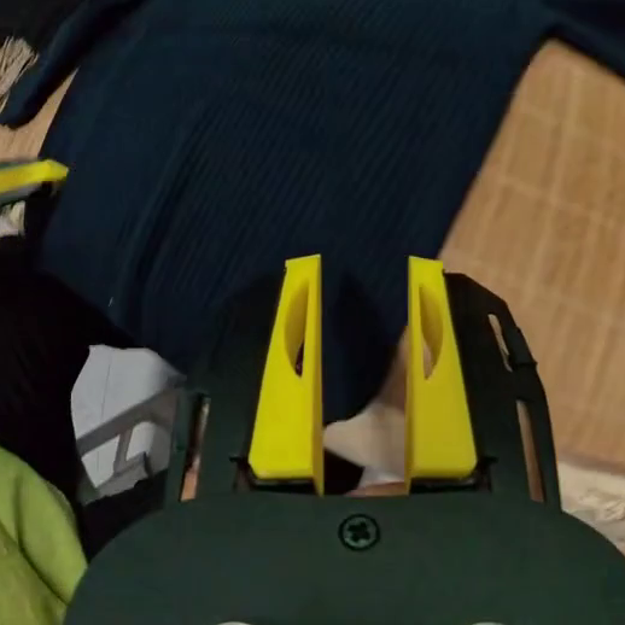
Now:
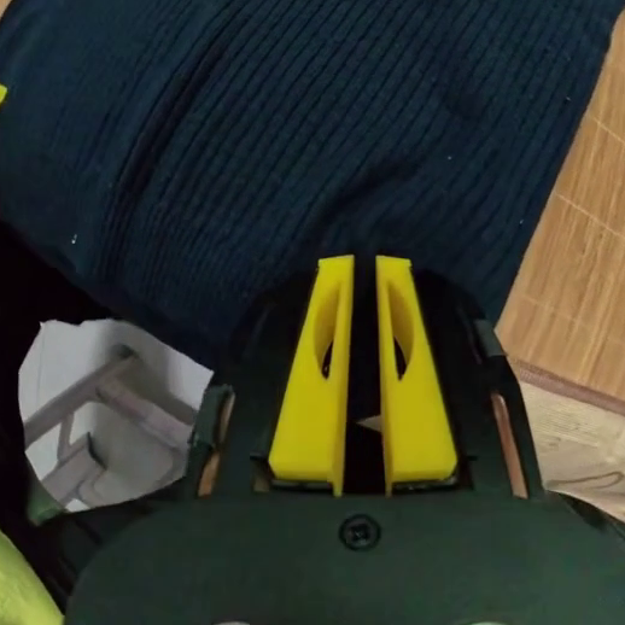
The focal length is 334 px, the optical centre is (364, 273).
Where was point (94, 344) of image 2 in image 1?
[149, 374]
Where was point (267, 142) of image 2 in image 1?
[223, 237]
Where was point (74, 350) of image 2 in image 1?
[131, 377]
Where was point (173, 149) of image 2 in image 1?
[168, 242]
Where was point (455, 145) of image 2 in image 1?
[350, 226]
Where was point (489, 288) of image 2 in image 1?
[378, 338]
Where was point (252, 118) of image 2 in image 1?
[214, 220]
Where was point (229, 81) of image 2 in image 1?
[199, 193]
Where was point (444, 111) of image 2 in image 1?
[343, 199]
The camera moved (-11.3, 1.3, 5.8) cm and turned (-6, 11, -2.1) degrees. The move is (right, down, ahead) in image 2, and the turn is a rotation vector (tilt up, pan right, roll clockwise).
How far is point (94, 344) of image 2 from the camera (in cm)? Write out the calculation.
In image 1: (149, 374)
Lens distortion: too large to triangulate
Depth by eye ≈ 84.1 cm
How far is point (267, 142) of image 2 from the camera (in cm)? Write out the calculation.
In image 1: (223, 237)
Lens distortion: too large to triangulate
Depth by eye ≈ 18.3 cm
